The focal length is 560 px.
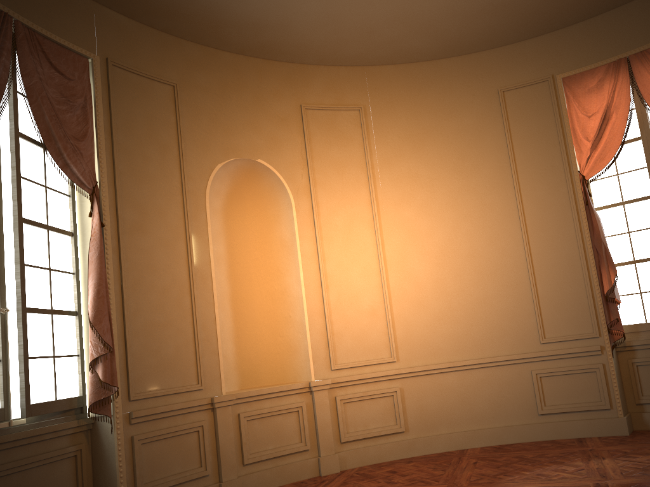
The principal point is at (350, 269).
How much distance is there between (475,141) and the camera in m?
6.22

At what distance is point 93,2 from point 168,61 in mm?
759

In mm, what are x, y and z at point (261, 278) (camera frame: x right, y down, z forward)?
(-931, 96, 5879)

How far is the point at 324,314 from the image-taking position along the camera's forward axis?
5706mm

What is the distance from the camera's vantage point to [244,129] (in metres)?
5.64

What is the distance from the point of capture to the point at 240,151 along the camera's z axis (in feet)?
18.3

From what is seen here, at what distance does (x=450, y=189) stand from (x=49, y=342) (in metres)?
4.14

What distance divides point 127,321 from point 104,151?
1.37 m

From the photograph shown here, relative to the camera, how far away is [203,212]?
5182 millimetres

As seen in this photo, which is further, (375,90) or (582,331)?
(375,90)

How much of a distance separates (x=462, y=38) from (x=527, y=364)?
3.51 metres

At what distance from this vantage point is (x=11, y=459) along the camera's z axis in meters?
3.62

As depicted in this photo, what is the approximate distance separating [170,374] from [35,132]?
2.11 meters

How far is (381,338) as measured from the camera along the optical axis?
19.2 ft

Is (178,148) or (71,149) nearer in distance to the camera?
(71,149)

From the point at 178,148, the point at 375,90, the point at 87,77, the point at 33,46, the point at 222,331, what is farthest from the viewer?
the point at 375,90

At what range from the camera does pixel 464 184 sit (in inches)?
243

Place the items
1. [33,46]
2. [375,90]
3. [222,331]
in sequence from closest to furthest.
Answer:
[33,46] < [222,331] < [375,90]

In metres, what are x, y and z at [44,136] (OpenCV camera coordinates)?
(-2.21, -0.96, 4.05)

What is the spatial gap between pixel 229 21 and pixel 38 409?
3.67 meters

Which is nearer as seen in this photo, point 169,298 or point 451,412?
point 169,298

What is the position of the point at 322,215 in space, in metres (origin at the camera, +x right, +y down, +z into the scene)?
(-0.30, -0.56, 5.89)

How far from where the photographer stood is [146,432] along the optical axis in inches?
172
